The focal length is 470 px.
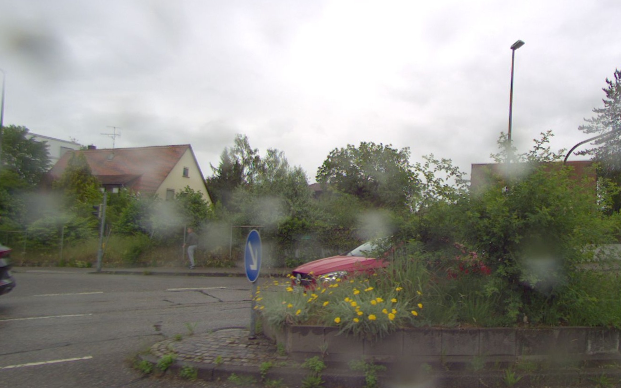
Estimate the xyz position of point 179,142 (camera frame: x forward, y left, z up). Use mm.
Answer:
(50005, 13285, 4986)

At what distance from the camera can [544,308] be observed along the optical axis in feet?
16.1

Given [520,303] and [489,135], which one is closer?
[520,303]

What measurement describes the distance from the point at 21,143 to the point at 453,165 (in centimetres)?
5955

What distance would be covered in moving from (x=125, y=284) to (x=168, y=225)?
9923 mm

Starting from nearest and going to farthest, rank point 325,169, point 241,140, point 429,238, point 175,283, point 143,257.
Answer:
1. point 429,238
2. point 175,283
3. point 143,257
4. point 325,169
5. point 241,140

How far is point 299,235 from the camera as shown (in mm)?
20142

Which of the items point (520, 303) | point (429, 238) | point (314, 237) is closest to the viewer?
point (520, 303)

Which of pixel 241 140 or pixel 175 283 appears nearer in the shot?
pixel 175 283

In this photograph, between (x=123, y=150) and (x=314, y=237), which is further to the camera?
(x=123, y=150)

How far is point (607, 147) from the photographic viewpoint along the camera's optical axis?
47.0m

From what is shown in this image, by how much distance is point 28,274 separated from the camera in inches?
348

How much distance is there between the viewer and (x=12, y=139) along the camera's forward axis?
53526 mm

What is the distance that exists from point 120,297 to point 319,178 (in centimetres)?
5478

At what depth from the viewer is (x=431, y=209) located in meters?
5.71

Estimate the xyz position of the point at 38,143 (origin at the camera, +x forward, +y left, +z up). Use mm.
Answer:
(55724, 29939, 5199)

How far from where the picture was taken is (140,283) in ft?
42.6

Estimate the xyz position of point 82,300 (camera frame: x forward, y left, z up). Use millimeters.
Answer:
(9871, 4583, -2080)

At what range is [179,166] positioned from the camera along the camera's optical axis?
48.8 meters

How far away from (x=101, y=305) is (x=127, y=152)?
1827 inches

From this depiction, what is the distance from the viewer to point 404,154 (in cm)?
6695

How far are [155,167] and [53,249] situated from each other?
76.6 feet

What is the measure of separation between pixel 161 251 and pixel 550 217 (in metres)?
19.6
